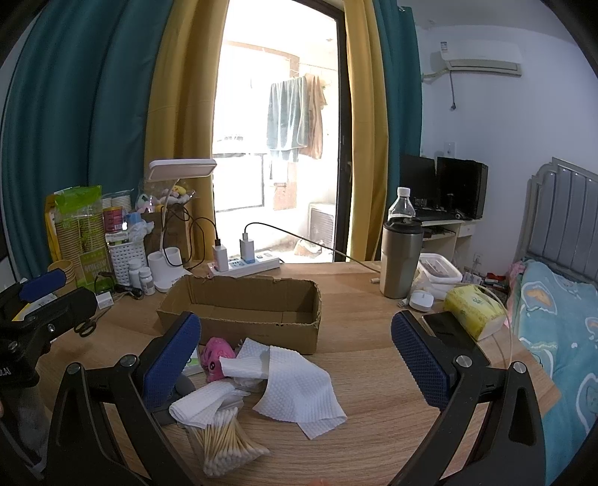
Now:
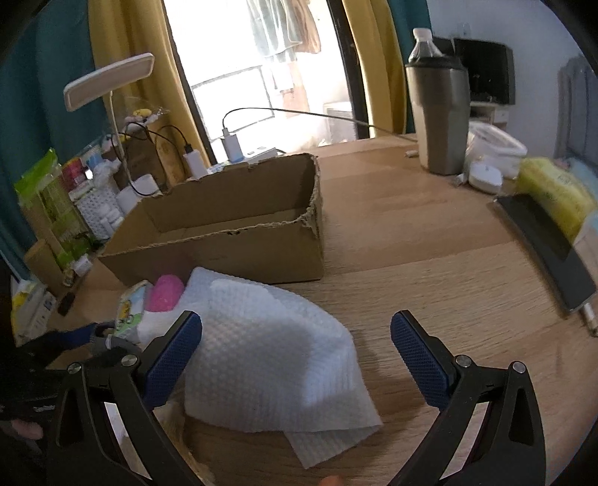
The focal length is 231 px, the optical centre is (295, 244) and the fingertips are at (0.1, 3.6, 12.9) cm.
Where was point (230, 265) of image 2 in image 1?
[269, 340]
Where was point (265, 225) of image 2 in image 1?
[297, 324]
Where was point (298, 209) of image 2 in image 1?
[299, 312]
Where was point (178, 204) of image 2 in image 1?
[215, 289]
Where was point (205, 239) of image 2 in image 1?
[260, 324]
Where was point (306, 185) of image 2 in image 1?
[307, 299]
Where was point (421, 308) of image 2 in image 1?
[366, 371]
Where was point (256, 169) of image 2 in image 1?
[278, 283]
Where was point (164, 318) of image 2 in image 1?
[236, 362]
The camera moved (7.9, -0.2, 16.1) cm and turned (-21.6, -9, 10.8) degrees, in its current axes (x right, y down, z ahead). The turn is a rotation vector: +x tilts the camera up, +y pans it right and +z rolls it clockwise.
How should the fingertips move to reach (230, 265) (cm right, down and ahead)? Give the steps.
Match in image 1: (269, 340)
Lens distortion: small
With the camera's turn undone = (269, 340) rotated by (21.6, 9, -10.8) degrees = (315, 248)
Shift in x = 315 - 230 = 85 px
Pixels from centre = 315 - 295 = 20 px
Depth = (focal length * move right - pixels from centre * move ahead) / shift = (231 * 7.9 - 20 * 16.1) / 85 = (1824.9 - 322) / 85 = 1502.9 / 85 = 17.7 cm
Right of the camera ≈ -5.1 cm
Down from the camera ≈ 1.7 cm
From the fingertips = (right, down, depth) - fingertips = (-5.1, 1.7, 17.7) - (0.1, 3.6, 12.9) = (-5.2, -1.9, 4.8) cm
Between the fingers? no
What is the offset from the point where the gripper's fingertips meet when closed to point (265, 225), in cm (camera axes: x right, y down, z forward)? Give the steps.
Match in image 1: (297, 324)
Lens distortion: small
With the camera's turn undone = (297, 324) rotated by (21.6, 9, -10.8) degrees = (339, 230)
Shift in x = 339 - 265 = 74 px
Pixels from centre = 339 - 295 = 44 px
Depth = (focal length * move right - pixels from centre * move ahead) / shift = (231 * 7.9 - 44 * 16.1) / 74 = (1824.9 - 708.4) / 74 = 1116.5 / 74 = 15.1 cm
Right of the camera = (x - centre x) * depth / focal length = (265 - 295) * 15.1 / 231 = -2.0 cm
Down from the camera = (y - centre y) * depth / focal length = (225 - 244) * 15.1 / 231 = -1.2 cm
From the fingertips = (right, down, depth) - fingertips = (-2.0, -1.2, 15.1) - (0.1, 3.6, 12.9) = (-2.1, -4.8, 2.2) cm
Between the fingers? no
